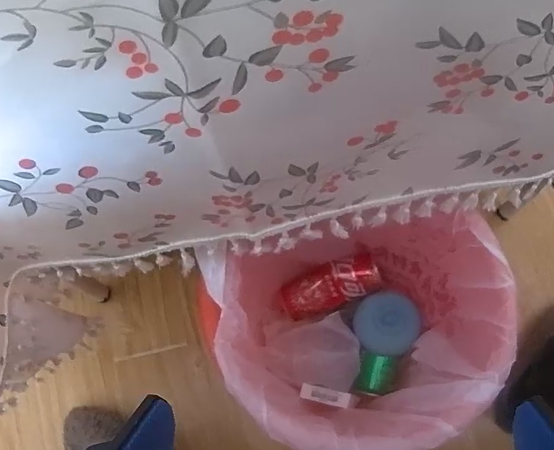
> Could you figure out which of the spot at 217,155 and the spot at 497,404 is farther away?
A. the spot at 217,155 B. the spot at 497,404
B
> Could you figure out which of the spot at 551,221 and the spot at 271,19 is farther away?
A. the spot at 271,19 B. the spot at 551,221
B
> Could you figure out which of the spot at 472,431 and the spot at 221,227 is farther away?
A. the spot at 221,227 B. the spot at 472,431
B
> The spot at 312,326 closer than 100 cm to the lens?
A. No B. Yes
B
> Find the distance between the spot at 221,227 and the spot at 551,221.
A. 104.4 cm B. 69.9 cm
B
